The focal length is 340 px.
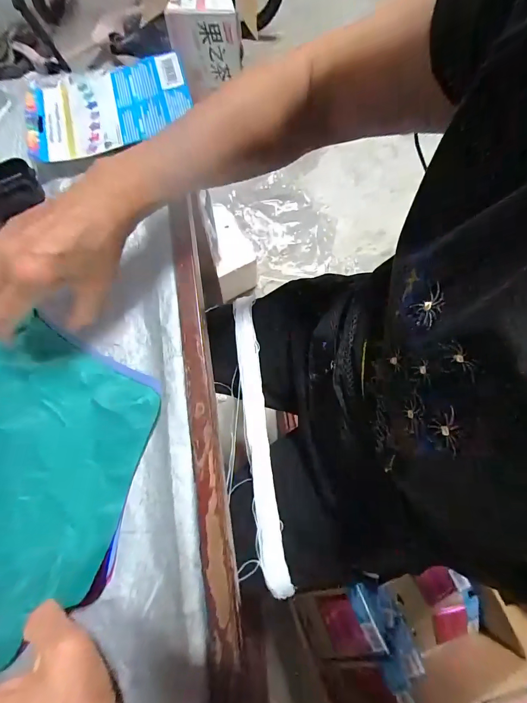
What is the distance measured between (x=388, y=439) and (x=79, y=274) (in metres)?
0.292

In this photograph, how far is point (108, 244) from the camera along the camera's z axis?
26.4 centimetres

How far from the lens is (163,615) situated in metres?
0.253

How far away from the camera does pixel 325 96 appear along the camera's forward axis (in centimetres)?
28.7

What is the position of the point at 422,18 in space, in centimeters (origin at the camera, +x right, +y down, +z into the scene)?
(11.0, -23.0, 23.4)

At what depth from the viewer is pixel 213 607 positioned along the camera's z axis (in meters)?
0.247

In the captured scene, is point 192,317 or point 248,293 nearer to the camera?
point 192,317

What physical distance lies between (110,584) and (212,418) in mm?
146

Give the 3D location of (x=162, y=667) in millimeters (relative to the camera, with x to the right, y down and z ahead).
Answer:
(-73, 229, 245)

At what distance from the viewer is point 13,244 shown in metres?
0.239

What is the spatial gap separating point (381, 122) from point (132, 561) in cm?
41.8

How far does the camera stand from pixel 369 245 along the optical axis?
115.5 centimetres

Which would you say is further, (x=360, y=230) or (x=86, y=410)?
(x=360, y=230)

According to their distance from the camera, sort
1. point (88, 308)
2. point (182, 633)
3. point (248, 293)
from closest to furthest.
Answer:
point (182, 633), point (88, 308), point (248, 293)

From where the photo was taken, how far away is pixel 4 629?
24.5cm

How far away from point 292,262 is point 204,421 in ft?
3.008

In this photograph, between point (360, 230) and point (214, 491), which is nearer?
point (214, 491)

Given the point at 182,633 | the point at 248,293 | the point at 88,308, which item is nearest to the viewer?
the point at 182,633

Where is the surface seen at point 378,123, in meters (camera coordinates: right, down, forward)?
(0.101, -0.200, 0.297)

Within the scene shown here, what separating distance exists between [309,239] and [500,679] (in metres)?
1.130

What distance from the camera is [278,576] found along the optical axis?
403 mm

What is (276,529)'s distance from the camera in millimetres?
412

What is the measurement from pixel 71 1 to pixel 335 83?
1853mm
